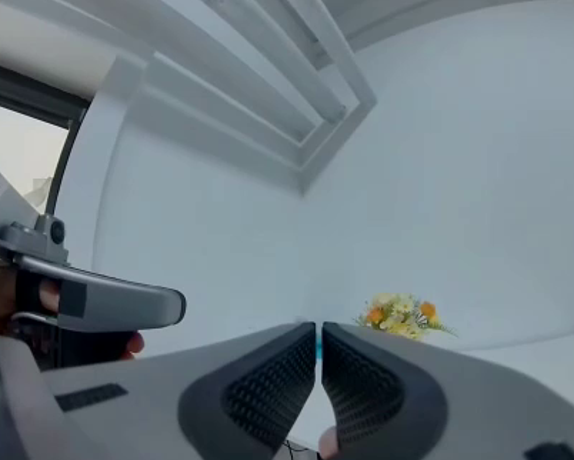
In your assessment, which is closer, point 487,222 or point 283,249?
point 487,222

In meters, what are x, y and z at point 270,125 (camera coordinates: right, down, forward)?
(-0.104, -0.590, 1.149)

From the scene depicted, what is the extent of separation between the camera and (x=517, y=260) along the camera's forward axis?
0.514 m

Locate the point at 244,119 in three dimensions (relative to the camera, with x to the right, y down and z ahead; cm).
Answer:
(-22.2, -54.6, 100.7)

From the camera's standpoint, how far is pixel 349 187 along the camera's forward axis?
1037 millimetres

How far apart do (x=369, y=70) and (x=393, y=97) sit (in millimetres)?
301

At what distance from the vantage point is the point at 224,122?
907mm

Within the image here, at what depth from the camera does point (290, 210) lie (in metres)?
1.148

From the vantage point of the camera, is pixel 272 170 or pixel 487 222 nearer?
pixel 487 222

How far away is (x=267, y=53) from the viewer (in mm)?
760

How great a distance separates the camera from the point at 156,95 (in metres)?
0.671

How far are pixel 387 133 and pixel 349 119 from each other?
26.6 centimetres

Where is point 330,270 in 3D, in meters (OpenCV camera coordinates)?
(0.212, 0.203, 1.041)

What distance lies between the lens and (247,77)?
35.91 inches

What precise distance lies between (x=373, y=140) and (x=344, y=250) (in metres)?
0.577

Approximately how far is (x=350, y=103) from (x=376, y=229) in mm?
764

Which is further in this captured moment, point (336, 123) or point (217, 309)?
point (336, 123)

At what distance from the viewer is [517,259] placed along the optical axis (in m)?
0.515

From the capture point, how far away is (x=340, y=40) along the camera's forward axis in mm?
678

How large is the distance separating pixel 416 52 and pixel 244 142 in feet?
3.564

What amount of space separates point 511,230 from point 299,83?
44.13 inches
